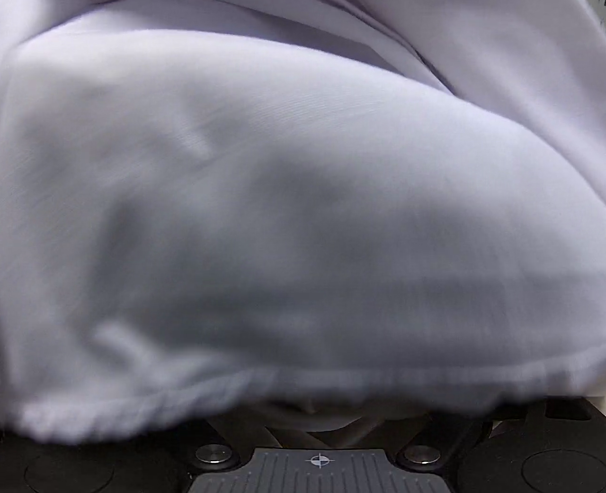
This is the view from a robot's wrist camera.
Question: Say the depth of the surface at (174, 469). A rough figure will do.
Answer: Close to 5cm.

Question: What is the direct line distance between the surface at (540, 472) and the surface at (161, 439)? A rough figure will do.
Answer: Estimated: 7cm.

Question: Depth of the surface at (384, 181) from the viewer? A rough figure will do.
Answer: About 5cm.

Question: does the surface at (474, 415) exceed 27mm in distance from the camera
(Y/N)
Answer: Y

